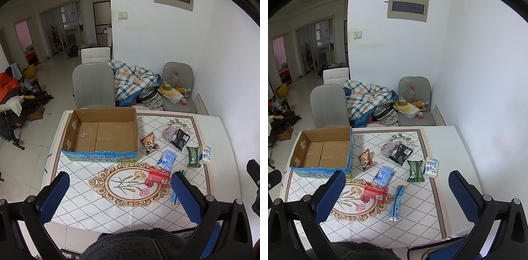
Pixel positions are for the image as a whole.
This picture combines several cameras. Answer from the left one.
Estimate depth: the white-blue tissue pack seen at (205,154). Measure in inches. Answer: Approx. 22.0 inches
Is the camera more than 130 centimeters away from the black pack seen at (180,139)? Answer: No
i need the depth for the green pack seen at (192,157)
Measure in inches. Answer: Approx. 21.9 inches
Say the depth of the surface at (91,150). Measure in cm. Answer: Approx. 58.8 centimeters
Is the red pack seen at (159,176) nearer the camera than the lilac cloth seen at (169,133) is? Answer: Yes
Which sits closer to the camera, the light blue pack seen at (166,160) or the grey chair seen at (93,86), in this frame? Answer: The light blue pack
